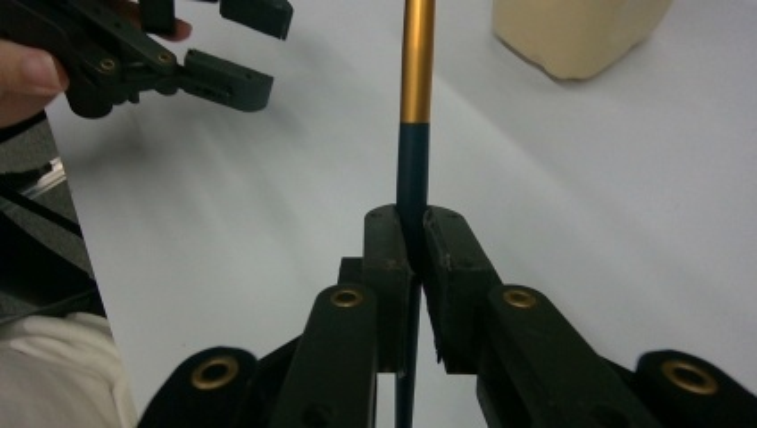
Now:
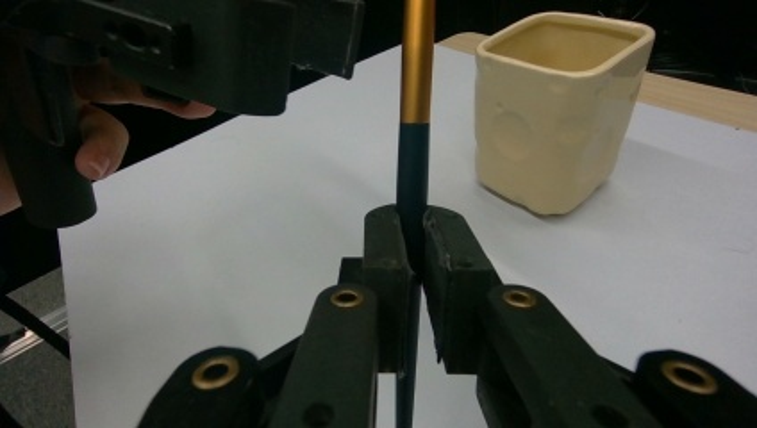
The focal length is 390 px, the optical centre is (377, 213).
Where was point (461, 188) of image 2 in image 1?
[473, 42]
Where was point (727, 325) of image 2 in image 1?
[731, 213]
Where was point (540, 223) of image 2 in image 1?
[556, 89]
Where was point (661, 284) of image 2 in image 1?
[675, 166]
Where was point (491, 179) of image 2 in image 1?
[508, 31]
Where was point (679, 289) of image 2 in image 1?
[693, 173]
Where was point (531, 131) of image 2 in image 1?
out of view
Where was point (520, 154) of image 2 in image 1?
[546, 1]
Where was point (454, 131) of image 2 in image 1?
out of view
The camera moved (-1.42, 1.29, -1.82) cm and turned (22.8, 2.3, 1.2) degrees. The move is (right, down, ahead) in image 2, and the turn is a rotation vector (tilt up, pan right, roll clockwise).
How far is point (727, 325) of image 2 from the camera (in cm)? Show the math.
Match in image 1: (731, 213)
Lens distortion: small
Corrected for the turn = (731, 213) rotated by (-22.8, -2.3, -1.2) degrees = (731, 366)
Parallax in y = 366 - 325 = 41 px
Pixels from centre = 366 - 213 = 153 px
Depth = (focal length * move down - pixels from centre * move ahead) / parallax = (390 * 1.29 - 153 * (-1.82)) / 41 = (503.1 - (-278.46)) / 41 = 781.56 / 41 = 19.1 cm
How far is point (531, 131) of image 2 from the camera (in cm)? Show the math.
Match in image 1: out of view, so can't triangulate
Estimated depth ≈ 23.2 cm
